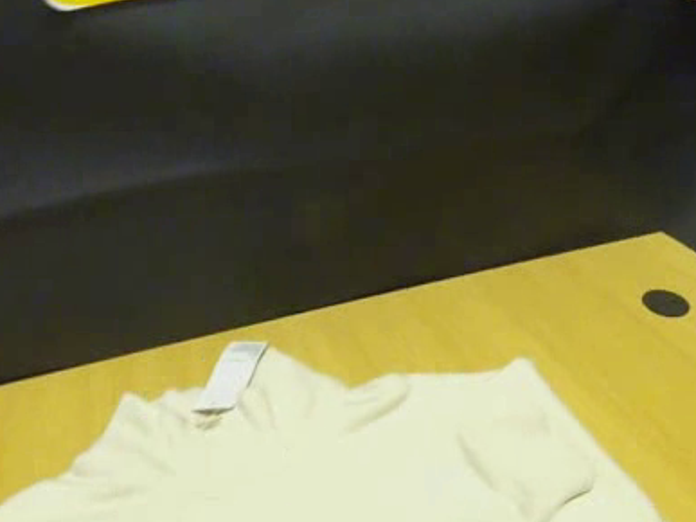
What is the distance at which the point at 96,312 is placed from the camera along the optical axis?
1.594 ft

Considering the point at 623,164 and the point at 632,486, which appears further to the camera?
the point at 623,164

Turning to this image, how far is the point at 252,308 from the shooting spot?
0.532 metres

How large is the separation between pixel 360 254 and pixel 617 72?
1.050 ft

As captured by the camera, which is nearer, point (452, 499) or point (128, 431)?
point (452, 499)

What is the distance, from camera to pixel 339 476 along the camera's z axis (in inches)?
13.86

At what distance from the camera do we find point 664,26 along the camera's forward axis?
1.543 ft

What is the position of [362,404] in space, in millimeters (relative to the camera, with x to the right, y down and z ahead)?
(9, 119, 414)

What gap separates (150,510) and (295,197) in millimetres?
299

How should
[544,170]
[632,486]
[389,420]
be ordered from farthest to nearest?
[544,170], [389,420], [632,486]

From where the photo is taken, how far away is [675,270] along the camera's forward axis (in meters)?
0.565

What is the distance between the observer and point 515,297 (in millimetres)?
536

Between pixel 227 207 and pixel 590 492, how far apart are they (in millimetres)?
372

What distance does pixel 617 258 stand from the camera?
23.41 inches

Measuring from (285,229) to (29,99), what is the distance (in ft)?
0.835

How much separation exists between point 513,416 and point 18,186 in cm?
43.6

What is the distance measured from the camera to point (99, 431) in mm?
428

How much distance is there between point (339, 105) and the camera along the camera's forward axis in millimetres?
448

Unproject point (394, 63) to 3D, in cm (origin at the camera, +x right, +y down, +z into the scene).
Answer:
(3.1, -17.9, 43.5)

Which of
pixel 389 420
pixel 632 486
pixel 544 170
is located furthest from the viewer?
pixel 544 170

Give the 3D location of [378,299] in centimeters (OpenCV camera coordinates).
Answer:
(2.9, 4.2, 55.6)

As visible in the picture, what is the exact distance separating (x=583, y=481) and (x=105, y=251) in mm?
419

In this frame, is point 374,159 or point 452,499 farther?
point 374,159
